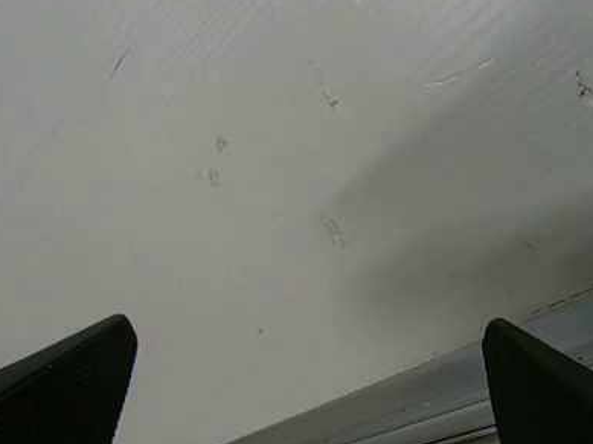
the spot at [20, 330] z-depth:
37.3 centimeters
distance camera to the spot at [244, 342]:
25.5 centimeters
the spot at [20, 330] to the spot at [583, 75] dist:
34.8 centimeters
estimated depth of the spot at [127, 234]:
26.7 centimeters
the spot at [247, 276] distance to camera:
23.7 centimeters
